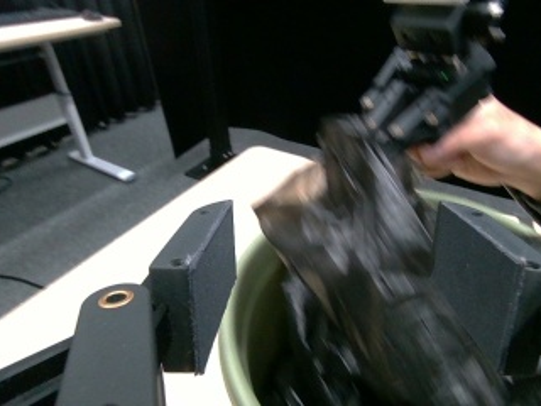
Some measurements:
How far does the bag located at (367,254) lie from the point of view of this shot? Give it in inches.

Approximately 7.5 in.

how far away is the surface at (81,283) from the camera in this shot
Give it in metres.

Approximately 0.486 m.

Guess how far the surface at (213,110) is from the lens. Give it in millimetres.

Approximately 1685 mm.

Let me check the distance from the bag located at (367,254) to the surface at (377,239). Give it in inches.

Approximately 0.4 in.

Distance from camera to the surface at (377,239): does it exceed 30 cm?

No.

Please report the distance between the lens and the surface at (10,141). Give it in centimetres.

Approximately 190.1 cm.

